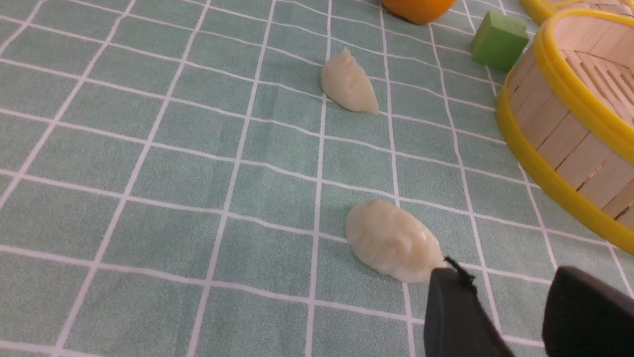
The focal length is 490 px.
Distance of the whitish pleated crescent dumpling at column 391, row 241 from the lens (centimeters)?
25.3 cm
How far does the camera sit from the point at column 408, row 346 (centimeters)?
22.6 cm
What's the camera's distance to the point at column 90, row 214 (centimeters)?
23.0 cm
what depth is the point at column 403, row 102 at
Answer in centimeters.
36.5 cm
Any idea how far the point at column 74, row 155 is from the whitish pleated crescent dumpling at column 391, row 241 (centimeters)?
16.8 cm
